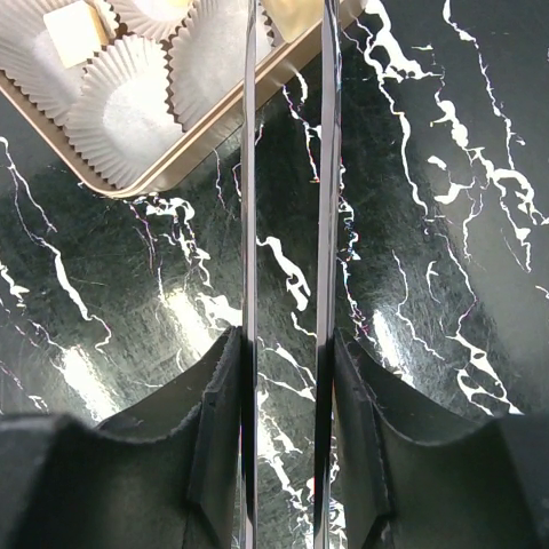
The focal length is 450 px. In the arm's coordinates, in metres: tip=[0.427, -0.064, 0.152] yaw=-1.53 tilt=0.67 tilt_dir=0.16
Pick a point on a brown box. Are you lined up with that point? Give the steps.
Brown box: pixel (286, 60)
Spot straight below the gripper: (311, 264)
Error right in the image ≈ -0.010 m
Error up in the image ≈ 0.110 m
Image right, in the arm's axes = (cos(yaw), sin(yaw)) = (cos(-1.53), sin(-1.53)) = (0.041, -0.999)
Image up, in the arm's axes = (-sin(yaw), cos(yaw)) = (0.999, 0.041)
Move = error right × image right + error up × image up = -0.010 × (0.041, -0.999) + 0.110 × (0.999, 0.041) = (0.109, 0.015) m
Target = tip + move = (0.427, -0.064) + (0.109, 0.015) = (0.536, -0.049) m
Length of the move = √(0.109² + 0.015²) = 0.110 m
Lined up (within 0.02 m)? 0.110 ≥ 0.02, so no
